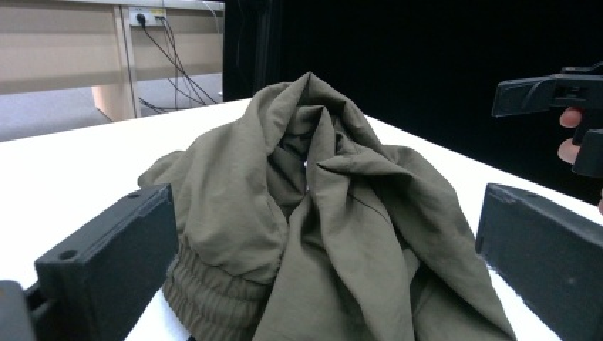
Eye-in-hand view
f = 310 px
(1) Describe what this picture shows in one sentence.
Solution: A crumpled olive-green garment or cloth sits on a white table between dark gripper fingers, with cables and office furniture in the background.
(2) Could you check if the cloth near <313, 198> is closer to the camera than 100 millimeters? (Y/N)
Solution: N.
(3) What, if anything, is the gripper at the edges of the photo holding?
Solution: Nothing; its jaws are open.
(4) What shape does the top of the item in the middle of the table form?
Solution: It rises to a rough, pointed peak.
